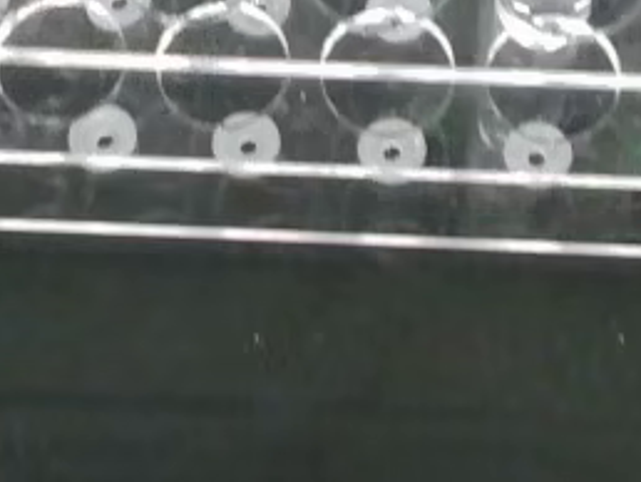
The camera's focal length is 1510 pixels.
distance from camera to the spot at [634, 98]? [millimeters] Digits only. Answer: 250
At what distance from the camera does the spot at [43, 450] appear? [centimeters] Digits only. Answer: 24
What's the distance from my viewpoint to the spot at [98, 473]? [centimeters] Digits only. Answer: 24
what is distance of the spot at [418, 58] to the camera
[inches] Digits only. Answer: 10
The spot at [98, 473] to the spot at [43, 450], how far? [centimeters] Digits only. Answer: 1
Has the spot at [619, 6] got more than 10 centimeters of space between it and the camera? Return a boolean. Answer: true
